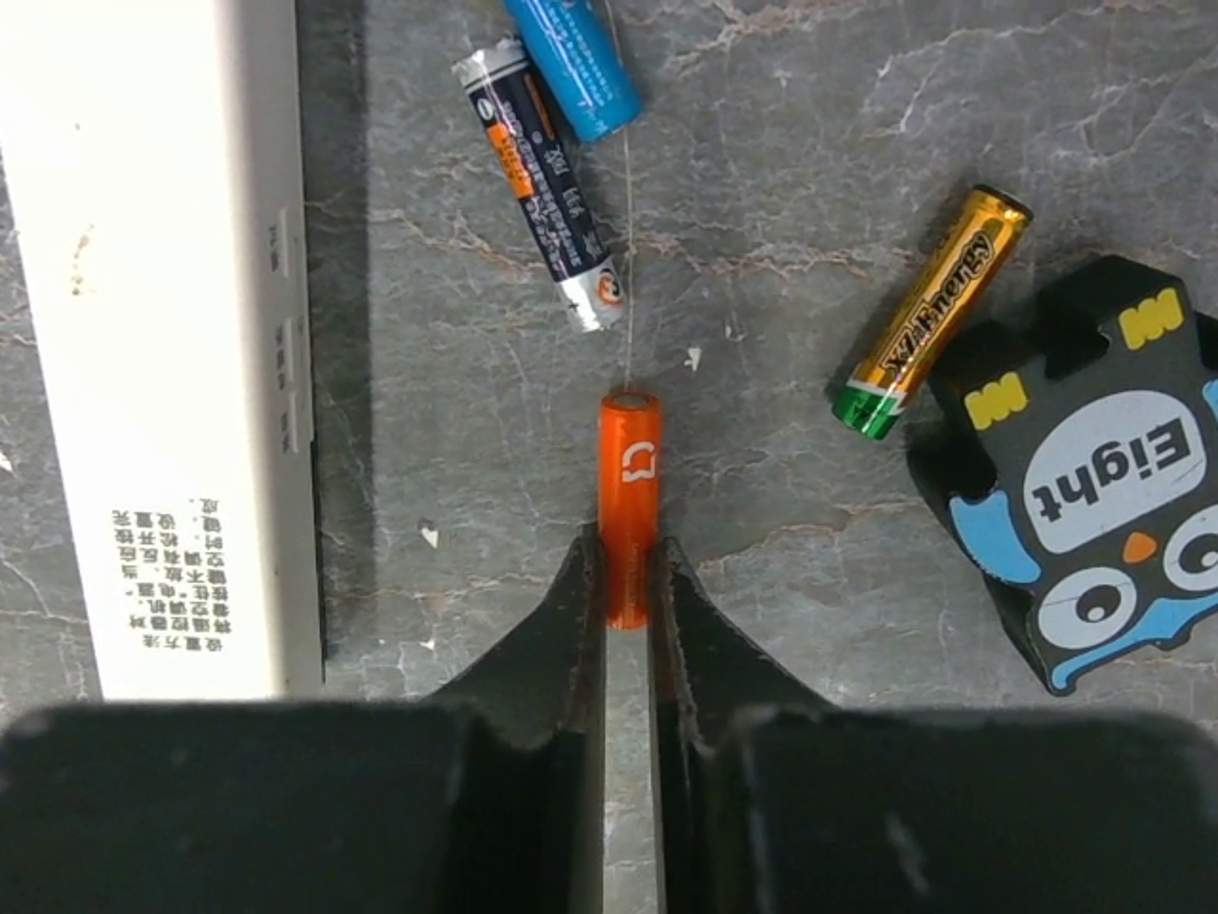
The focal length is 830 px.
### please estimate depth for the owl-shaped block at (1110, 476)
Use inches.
5.2 in

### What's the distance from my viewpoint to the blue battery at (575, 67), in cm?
11.0 cm

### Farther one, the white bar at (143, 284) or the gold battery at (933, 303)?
the gold battery

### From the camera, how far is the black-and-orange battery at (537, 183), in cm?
11.6 cm

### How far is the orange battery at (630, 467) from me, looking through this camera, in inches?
5.4 in

